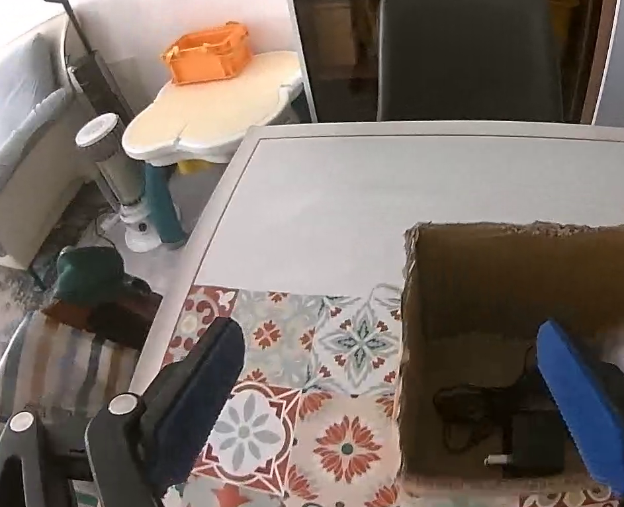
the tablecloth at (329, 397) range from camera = 0.34 m.
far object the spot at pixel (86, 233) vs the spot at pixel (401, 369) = The spot at pixel (86, 233).
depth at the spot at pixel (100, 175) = 1.41 m.
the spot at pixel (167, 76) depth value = 1.64 m.
